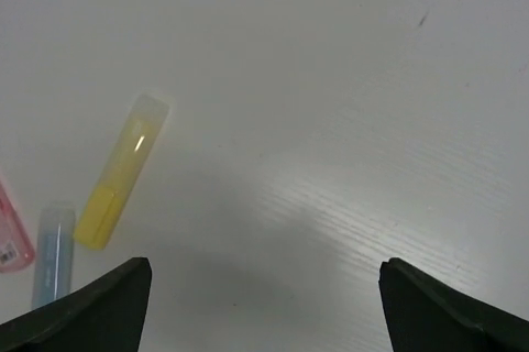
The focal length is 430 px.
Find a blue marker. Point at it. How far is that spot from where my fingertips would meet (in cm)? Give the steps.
Where the fingertips would meet: at (263, 268), depth: about 14.9 cm
Blue marker: at (57, 221), depth: about 31.3 cm
Ahead = object depth - fingertip depth = 31.3 - 14.9 = 16.4 cm
Right of the fingertips: about -15.3 cm
Down from the fingertips: about -1.0 cm
Distance = sqrt(ahead^2 + right^2 + down^2) = sqrt(16.4^2 + (-15.3)^2 + (-1.0)^2) = 22.5 cm
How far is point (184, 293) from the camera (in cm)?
30.9
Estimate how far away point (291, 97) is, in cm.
31.2
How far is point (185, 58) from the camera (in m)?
0.319
